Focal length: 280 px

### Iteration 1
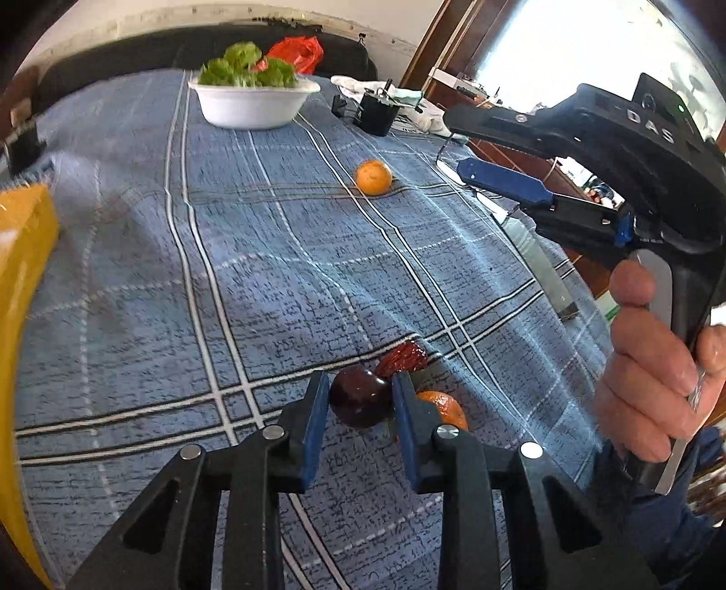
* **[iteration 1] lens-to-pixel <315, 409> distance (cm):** 9.1
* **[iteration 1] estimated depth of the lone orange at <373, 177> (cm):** 23.1

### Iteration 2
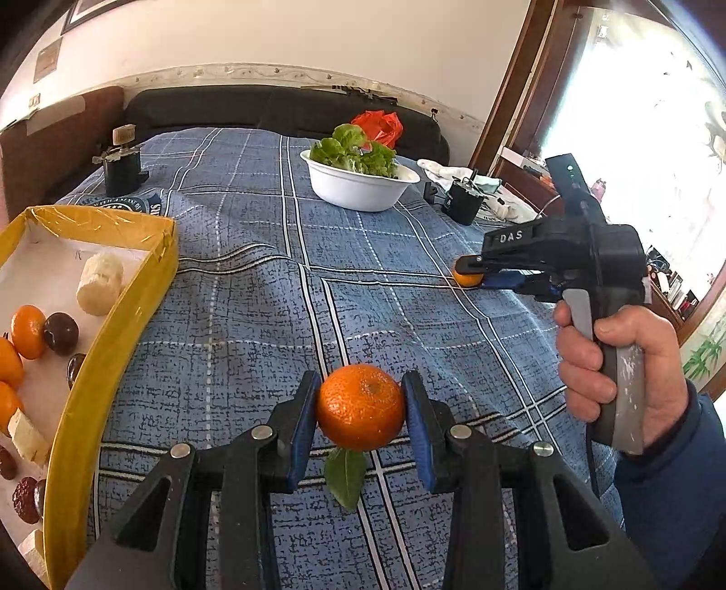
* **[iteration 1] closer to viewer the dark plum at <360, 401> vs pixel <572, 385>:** dark plum at <360, 401>
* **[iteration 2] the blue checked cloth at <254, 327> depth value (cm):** 17.3
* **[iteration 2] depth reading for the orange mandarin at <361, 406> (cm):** 9.7
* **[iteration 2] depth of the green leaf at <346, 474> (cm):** 11.8
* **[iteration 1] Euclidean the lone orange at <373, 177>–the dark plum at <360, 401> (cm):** 19.5
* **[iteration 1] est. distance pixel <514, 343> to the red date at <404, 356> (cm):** 11.6
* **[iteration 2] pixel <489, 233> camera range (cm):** 19.1
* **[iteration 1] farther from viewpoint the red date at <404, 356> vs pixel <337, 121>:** pixel <337, 121>
